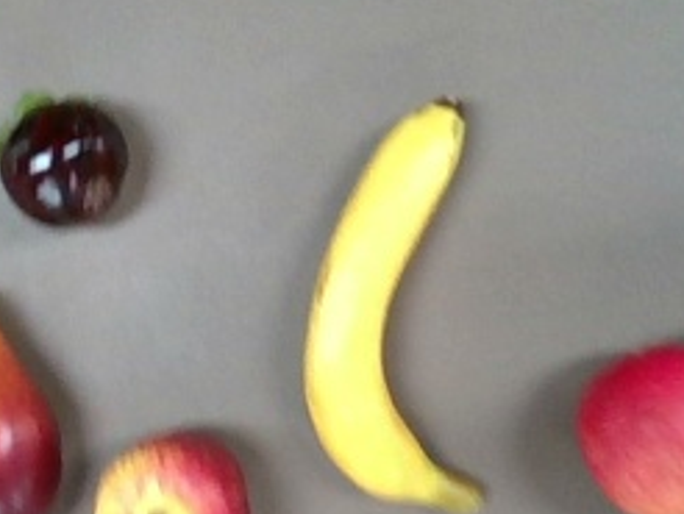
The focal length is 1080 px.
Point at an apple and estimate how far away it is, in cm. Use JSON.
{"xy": [173, 501], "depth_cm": 48.5}
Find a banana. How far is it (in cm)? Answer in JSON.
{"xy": [357, 423], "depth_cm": 49.1}
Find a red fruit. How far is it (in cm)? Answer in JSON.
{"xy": [674, 437], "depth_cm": 44.1}
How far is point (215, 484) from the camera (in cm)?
48.8
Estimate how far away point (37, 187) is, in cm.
49.6
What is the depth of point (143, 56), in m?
0.526
